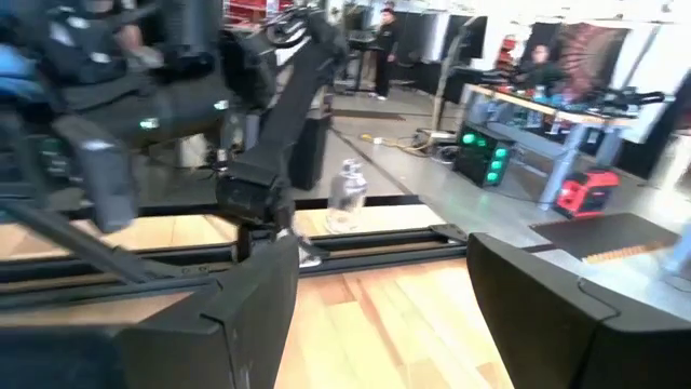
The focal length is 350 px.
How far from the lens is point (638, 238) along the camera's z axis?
2836 mm

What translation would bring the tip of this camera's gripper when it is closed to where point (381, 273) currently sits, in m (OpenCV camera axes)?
(0.045, 0.106, 0.427)

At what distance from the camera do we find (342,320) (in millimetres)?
440

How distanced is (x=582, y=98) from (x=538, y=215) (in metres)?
1.102

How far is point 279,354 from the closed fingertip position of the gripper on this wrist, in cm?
4.1

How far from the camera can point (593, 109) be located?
116.52 inches

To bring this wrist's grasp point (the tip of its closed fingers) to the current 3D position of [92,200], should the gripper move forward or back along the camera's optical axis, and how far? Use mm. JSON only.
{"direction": "forward", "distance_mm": 57}

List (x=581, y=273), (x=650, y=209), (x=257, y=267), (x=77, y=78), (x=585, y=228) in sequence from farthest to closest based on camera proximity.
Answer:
(x=650, y=209), (x=585, y=228), (x=581, y=273), (x=77, y=78), (x=257, y=267)

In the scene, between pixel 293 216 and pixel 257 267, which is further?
pixel 293 216

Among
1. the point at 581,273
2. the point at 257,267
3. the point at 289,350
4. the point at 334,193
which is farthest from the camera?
the point at 581,273

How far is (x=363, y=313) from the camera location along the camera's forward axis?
0.455 meters

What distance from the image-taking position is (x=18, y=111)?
0.593ft

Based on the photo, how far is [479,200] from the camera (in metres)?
3.089

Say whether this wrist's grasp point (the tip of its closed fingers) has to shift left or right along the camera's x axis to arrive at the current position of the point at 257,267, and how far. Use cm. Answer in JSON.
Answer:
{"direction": "left", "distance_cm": 3.0}

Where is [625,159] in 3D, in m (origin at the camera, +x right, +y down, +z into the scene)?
(3.037, -0.356, 3.764)

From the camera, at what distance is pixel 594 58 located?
3.062 metres

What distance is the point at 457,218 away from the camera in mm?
2679

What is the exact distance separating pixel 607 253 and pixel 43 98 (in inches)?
124.78

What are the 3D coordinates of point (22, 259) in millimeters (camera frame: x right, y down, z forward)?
(-384, 80, 414)

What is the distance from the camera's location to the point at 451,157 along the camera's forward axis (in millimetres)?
3812

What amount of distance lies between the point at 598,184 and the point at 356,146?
7.390 ft

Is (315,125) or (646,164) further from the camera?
(646,164)

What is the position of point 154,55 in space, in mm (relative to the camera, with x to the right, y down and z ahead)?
(-121, -87, 221)

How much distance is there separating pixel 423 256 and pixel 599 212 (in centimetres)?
338.2

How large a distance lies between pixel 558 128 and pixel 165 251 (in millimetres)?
3312

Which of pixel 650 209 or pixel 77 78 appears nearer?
pixel 77 78

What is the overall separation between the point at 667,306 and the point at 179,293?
8.948 ft
